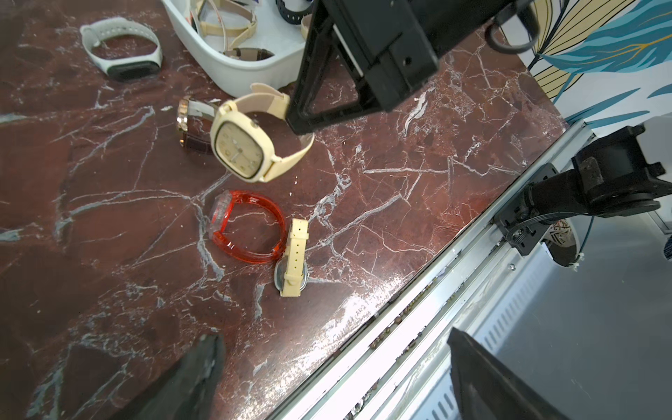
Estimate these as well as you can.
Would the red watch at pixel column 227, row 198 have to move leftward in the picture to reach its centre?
No

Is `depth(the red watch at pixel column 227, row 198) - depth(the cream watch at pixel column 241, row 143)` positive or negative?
Positive

